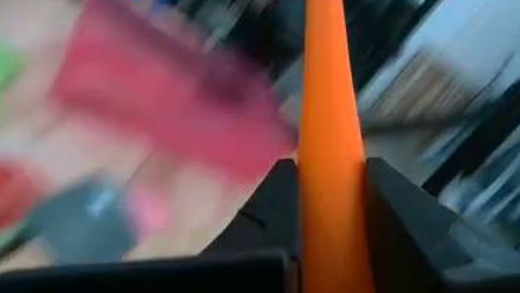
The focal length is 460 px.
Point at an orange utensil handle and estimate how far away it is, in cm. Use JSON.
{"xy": [337, 279], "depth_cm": 8.7}
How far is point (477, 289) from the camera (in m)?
0.053
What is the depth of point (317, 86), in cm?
11.1
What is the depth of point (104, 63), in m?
0.544
